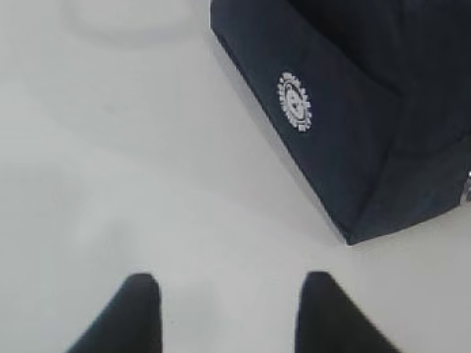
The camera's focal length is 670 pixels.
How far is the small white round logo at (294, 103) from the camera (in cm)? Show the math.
Real size ≈ 3.6 cm
Edges: (287, 72), (302, 132)
Size in the image = √((302 - 287)² + (132 - 72)²) = 62 px
Depth = focal length · real size / size in the image = 670 · 3.6 / 62 = 38.9 cm
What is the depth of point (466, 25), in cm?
28.1
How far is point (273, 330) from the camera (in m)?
0.36
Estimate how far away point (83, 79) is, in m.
0.48
